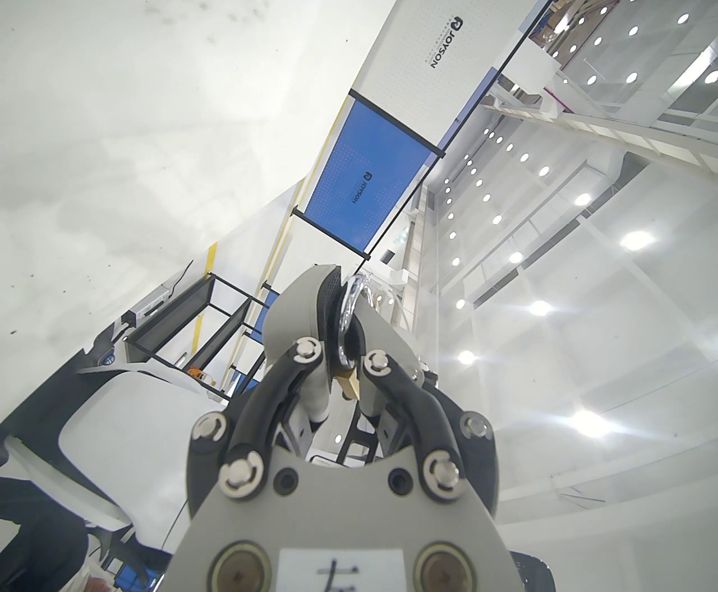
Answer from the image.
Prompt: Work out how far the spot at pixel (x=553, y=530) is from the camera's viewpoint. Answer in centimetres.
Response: Its depth is about 563.0 centimetres.

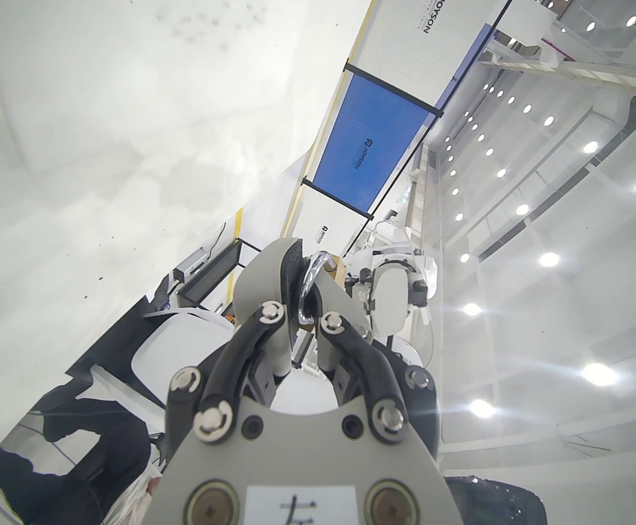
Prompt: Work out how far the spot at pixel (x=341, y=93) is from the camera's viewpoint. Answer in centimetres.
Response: Its depth is about 262.2 centimetres.

